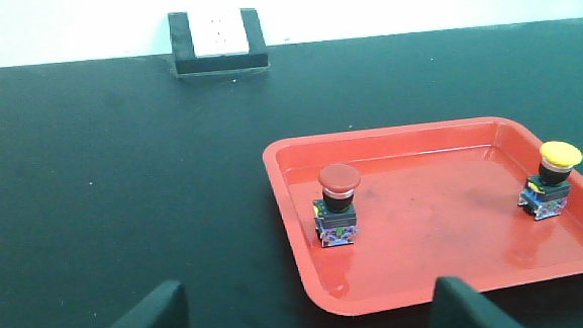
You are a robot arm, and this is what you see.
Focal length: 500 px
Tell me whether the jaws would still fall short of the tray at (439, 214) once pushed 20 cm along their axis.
yes
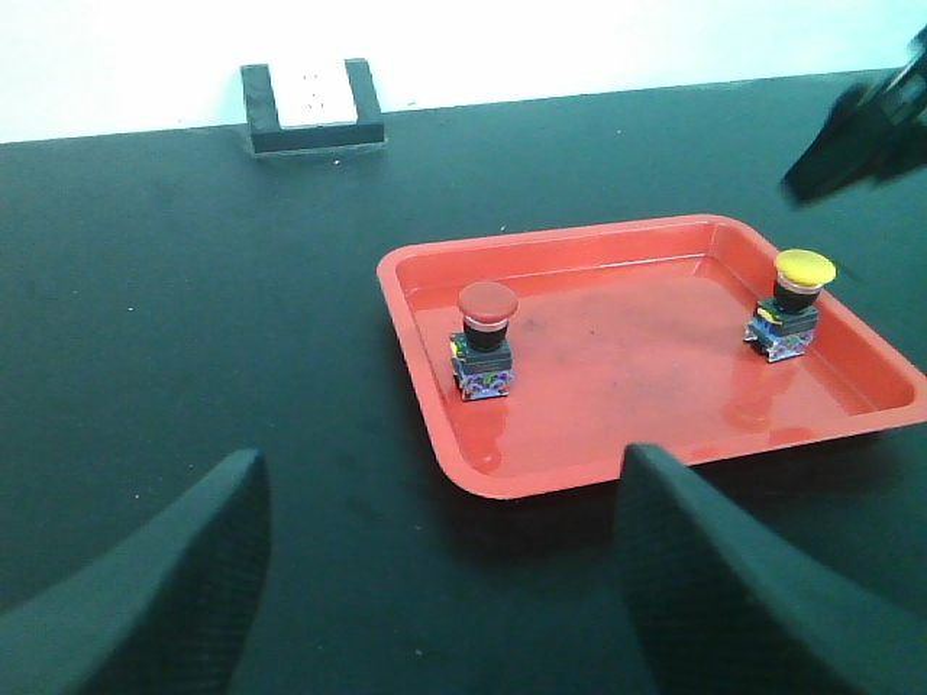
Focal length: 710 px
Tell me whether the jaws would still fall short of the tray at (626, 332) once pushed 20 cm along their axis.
yes
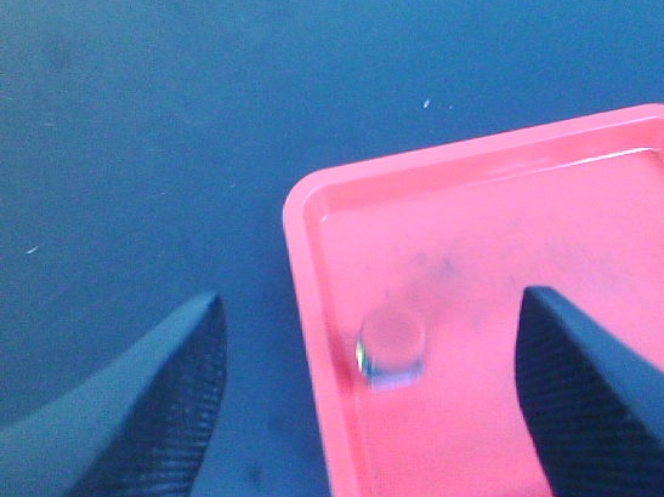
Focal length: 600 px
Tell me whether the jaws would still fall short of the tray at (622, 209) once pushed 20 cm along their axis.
yes
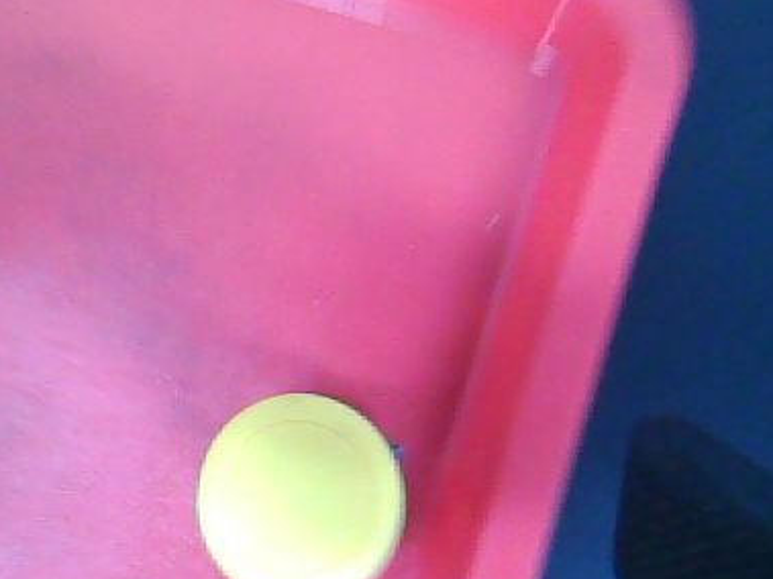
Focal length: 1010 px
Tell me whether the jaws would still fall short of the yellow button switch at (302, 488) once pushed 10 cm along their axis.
no
